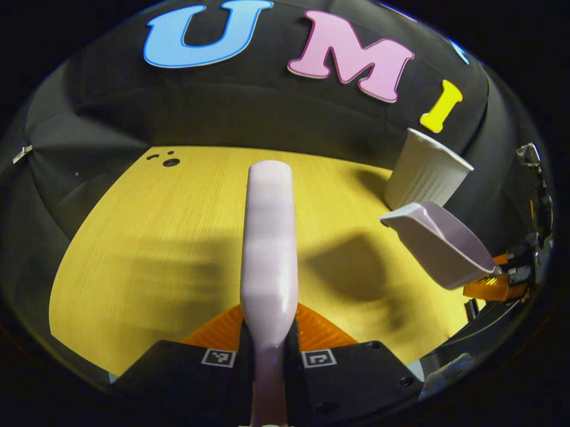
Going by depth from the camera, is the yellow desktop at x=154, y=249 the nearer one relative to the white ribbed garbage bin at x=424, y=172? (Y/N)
Y
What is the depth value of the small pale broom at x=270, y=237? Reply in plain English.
About 11.8cm.
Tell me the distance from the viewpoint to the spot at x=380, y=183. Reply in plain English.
Roughly 57.4cm.
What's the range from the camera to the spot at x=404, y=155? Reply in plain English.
The spot at x=404, y=155 sits about 41.6cm away.
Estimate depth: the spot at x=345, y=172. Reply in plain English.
That's 57.1cm.
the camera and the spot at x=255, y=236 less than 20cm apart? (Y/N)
Y
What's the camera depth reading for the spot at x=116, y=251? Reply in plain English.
About 22.0cm from the camera.
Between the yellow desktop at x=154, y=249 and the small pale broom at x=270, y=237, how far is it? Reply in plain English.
About 24.4cm apart.
